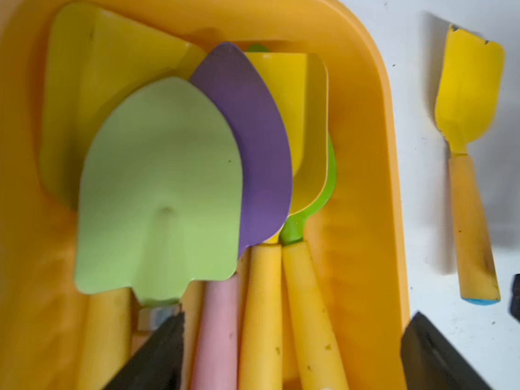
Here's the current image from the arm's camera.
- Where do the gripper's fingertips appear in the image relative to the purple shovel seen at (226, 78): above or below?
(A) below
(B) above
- (A) below
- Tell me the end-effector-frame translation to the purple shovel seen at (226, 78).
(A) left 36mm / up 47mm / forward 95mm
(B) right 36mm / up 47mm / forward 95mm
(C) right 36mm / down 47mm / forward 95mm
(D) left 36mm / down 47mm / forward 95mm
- (A) left 36mm / up 47mm / forward 95mm
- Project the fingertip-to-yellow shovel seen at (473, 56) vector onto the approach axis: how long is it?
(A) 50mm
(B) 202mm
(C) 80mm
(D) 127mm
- (B) 202mm
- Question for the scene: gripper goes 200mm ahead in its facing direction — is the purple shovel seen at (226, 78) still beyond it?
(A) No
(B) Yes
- (A) No
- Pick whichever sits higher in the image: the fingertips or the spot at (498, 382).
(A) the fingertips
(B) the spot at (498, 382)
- (A) the fingertips
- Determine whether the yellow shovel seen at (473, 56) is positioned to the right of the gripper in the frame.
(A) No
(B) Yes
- (B) Yes
